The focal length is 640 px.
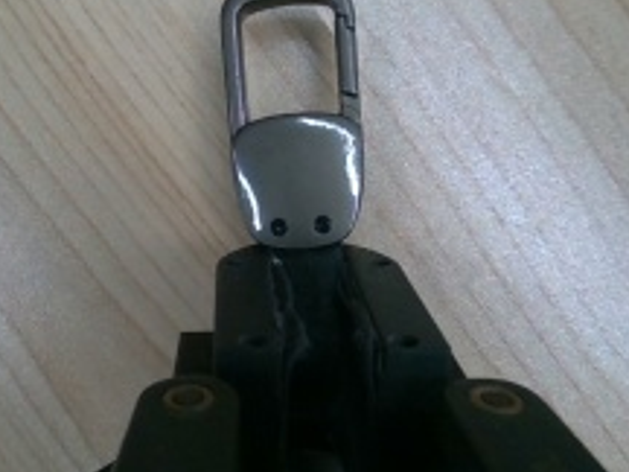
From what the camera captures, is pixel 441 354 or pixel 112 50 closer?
pixel 441 354

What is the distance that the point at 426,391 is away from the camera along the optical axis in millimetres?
75

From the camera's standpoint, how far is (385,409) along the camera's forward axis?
0.246 feet

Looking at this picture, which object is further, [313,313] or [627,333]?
[627,333]

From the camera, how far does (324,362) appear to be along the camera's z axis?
8.8 centimetres

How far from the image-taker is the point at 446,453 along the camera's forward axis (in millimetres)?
71

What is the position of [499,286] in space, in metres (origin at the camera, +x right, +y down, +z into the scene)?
(0.033, 0.009, 0.117)

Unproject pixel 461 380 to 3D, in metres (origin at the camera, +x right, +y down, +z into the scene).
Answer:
(0.017, 0.017, 0.076)

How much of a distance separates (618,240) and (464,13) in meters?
0.048

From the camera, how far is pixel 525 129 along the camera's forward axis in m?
0.116

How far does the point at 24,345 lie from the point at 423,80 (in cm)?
8.6

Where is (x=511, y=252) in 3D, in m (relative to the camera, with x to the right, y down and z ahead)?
(0.035, 0.003, 0.117)

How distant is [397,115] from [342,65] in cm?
2.3

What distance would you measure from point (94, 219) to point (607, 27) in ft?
0.315

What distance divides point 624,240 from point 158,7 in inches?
3.63

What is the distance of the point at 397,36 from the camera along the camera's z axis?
4.48 inches

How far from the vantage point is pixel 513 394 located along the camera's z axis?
0.073 metres

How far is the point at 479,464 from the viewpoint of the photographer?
0.205 ft

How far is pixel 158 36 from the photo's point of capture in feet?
0.364

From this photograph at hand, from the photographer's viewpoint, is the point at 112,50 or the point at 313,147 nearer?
the point at 313,147
